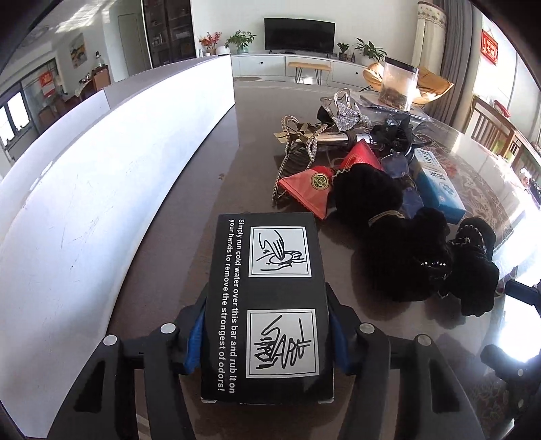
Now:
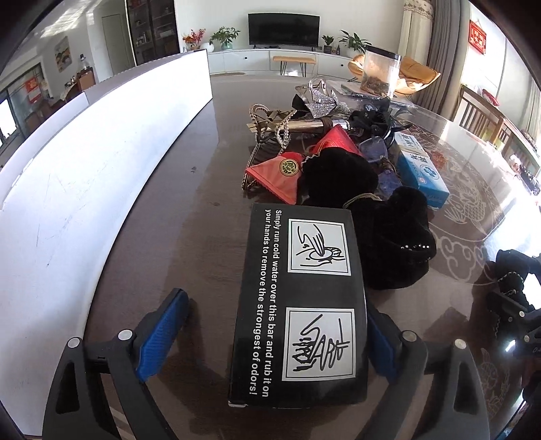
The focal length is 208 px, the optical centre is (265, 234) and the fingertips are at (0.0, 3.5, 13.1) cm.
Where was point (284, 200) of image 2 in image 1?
[314, 213]
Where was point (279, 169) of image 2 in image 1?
[310, 183]
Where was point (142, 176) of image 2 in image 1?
[168, 180]
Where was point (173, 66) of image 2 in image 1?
[197, 71]
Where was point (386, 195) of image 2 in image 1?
[408, 212]
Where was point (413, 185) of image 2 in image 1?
[434, 203]
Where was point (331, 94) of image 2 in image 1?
[355, 108]
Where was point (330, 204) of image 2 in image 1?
[355, 219]
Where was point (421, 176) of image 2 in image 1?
[440, 194]
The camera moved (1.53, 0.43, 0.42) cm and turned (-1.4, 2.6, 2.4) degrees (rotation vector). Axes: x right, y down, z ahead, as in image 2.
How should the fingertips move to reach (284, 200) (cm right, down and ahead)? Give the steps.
In image 1: (314, 213)
Lens distortion: too large to triangulate
Estimated depth ≈ 15.4 cm
Right of the camera = (x - centre x) × depth / focal length = (284 - 265) × 15.4 / 208 = 1.4 cm
Down from the camera = (y - centre y) × depth / focal length = (200 - 234) × 15.4 / 208 = -2.5 cm
From the fingertips = (right, down, depth) - fingertips = (1.4, -2.5, 15.4) - (0.0, 3.5, 13.1) = (1.4, -6.0, 2.3) cm
Would closing now pinch that exact spot? no
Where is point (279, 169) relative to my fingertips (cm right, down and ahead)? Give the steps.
In image 1: (310, 183)
Lens distortion: small
Without the rotation = (310, 183) rotated by (1.4, -2.6, -2.4) degrees = (298, 176)
Parallax in x = 298 - 279 = 19 px
Pixels from centre = 298 - 265 = 33 px
Depth = (focal length × move right - pixels from centre × move ahead) / parallax = (208 × 1.53 - 33 × 0.42) / 19 = (318.24 - 13.86) / 19 = 304.38 / 19 = 16.0 cm
Right of the camera ≈ 1.2 cm
Down from the camera ≈ -5.2 cm
From the fingertips = (right, down, depth) - fingertips = (1.2, -5.2, 16.0) - (0.0, 3.5, 13.1) = (1.2, -8.7, 2.9) cm
Would closing now pinch that exact spot? no
